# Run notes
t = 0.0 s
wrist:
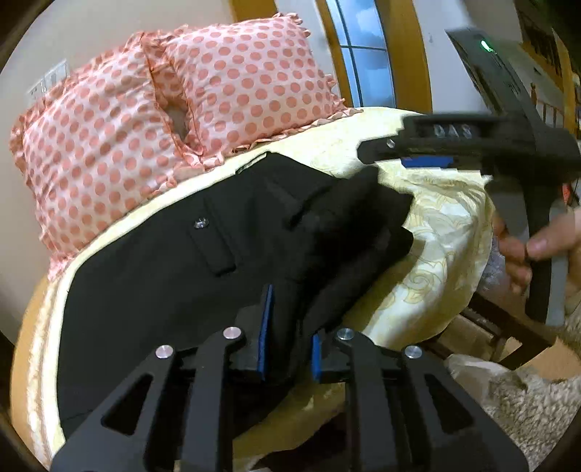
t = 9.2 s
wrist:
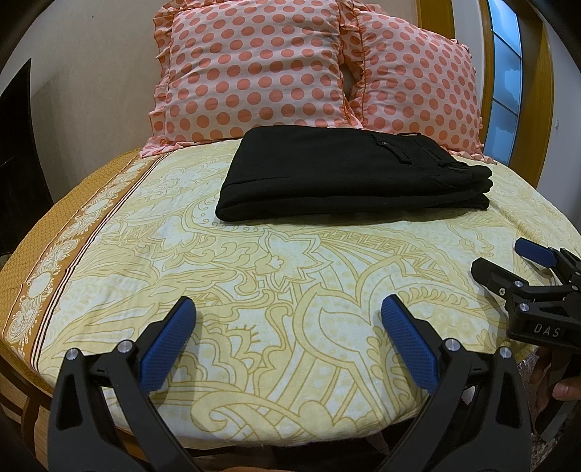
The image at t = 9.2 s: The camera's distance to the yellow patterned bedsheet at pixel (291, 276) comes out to 14 centimeters.
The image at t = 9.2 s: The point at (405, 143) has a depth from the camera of 30 centimeters.
